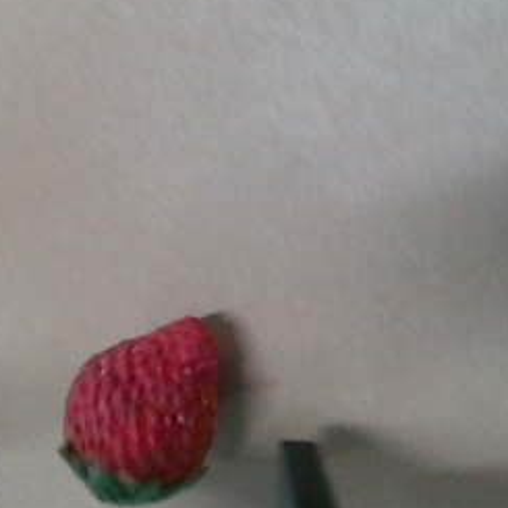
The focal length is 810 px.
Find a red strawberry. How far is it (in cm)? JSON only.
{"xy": [139, 403], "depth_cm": 15.7}
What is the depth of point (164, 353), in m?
0.16
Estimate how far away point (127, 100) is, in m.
0.18
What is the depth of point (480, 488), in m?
0.15
